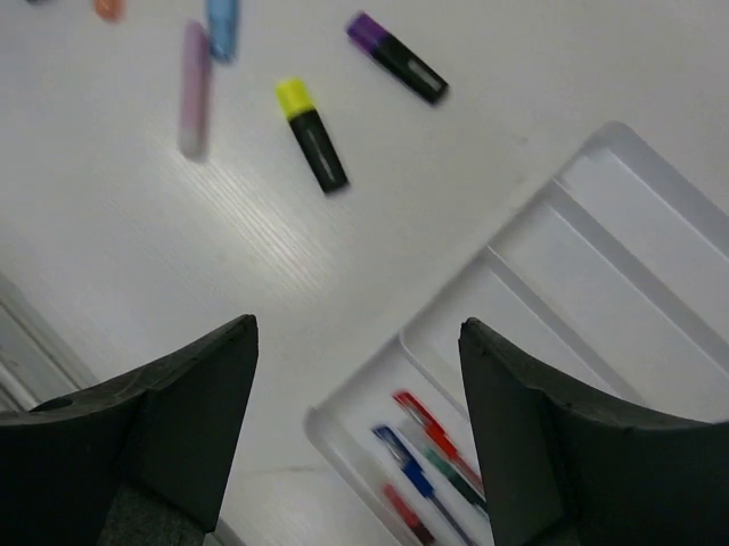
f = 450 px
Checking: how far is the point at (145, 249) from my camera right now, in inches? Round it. 15 inches.
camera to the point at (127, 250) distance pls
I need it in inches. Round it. 15 inches.
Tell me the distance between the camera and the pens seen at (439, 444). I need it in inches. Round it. 14 inches.
